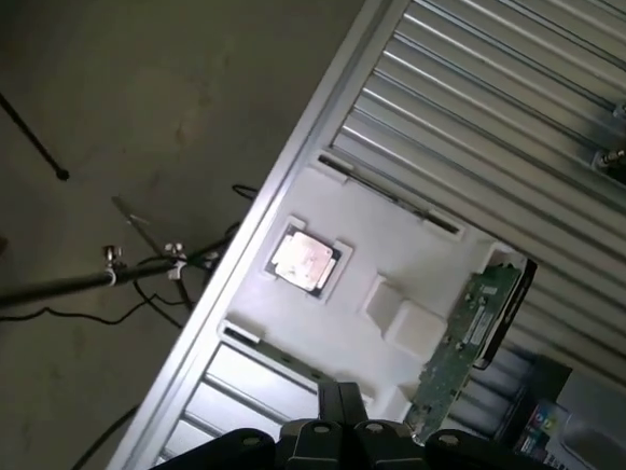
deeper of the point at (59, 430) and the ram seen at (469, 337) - The point at (59, 430)
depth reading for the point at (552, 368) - 0.35 m
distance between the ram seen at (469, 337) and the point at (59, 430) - 1.33 m
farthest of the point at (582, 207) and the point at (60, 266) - The point at (60, 266)
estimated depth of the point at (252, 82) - 1.25 m
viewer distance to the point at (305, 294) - 0.38 m
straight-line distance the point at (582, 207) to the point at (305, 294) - 0.27 m
